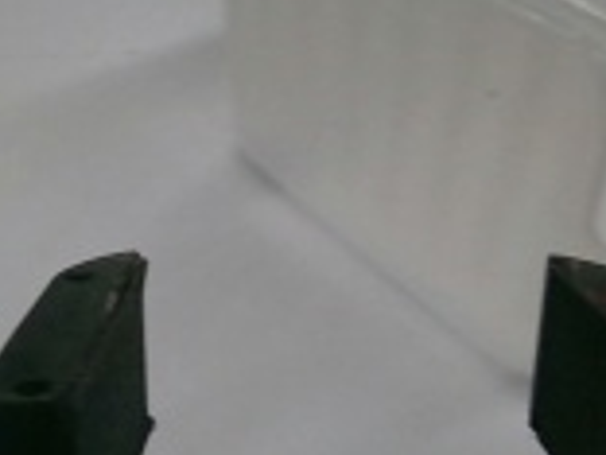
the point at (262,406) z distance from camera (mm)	191
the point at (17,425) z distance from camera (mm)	71
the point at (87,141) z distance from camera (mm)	254
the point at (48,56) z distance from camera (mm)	285
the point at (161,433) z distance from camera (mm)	183
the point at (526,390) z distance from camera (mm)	202
